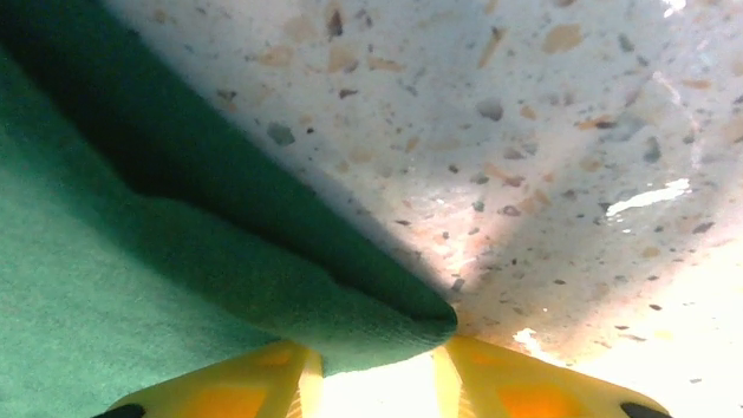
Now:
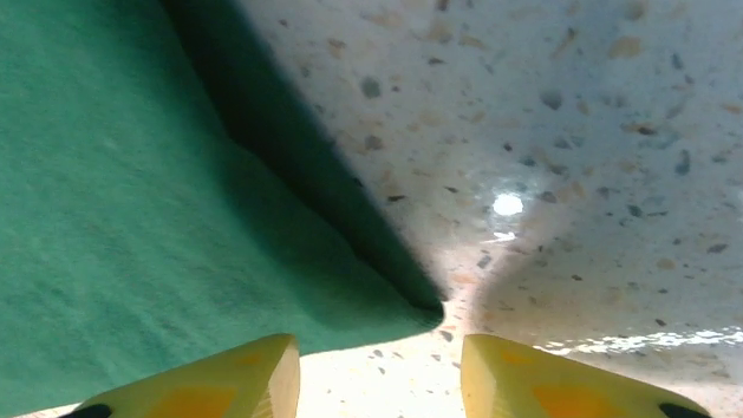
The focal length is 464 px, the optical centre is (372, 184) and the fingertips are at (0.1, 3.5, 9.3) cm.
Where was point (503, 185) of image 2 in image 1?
[459, 208]
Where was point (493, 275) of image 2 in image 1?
[470, 295]
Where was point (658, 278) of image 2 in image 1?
[645, 266]
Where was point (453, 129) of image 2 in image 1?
[387, 161]
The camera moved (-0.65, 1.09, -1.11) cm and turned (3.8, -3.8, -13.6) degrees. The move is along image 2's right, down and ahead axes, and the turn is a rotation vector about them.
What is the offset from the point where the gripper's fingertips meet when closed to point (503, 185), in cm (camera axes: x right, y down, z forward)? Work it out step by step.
Same point in image 1: (459, 208)
Lens distortion: small
Without the rotation = (459, 208) rotated by (-3.8, 3.8, 13.6) degrees = (480, 263)
Shift in y = 263 - 185 = 78 px
Pixels from centre = 263 - 184 = 79 px
Depth = (focal length * move down - pixels from centre * move ahead) / shift = (464 * 1.09 - 79 * (-1.11)) / 78 = (505.76 - (-87.69)) / 78 = 593.45 / 78 = 7.6 cm
Right of the camera = (x - centre x) * depth / focal length = (503 - 372) * 7.6 / 464 = 2.1 cm
Down from the camera = (y - centre y) * depth / focal length = (185 - 184) * 7.6 / 464 = 0.0 cm
From the fingertips = (right, down, depth) - fingertips = (2.1, 0.0, 7.6) - (0.1, 3.5, 9.3) = (2.0, -3.5, -1.7) cm
Is that point where the fingertips would close? no
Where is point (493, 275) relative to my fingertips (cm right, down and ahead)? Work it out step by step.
Same point in image 1: (470, 295)
Lens distortion: small
Without the rotation = (470, 295) rotated by (-3.8, 3.8, 13.6) degrees = (471, 354)
Shift in y = 354 - 275 = 79 px
Pixels from centre = 354 - 184 = 170 px
Depth = (focal length * move down - pixels from centre * move ahead) / shift = (464 * 1.09 - 170 * (-1.11)) / 79 = (505.76 - (-188.7)) / 79 = 694.46 / 79 = 8.8 cm
Right of the camera = (x - centre x) * depth / focal length = (493 - 372) * 8.8 / 464 = 2.3 cm
Down from the camera = (y - centre y) * depth / focal length = (275 - 184) * 8.8 / 464 = 1.7 cm
From the fingertips = (right, down, depth) - fingertips = (2.3, 1.7, 8.8) - (0.1, 3.5, 9.3) = (2.2, -1.8, -0.5) cm
Is that point where the fingertips would close? maybe
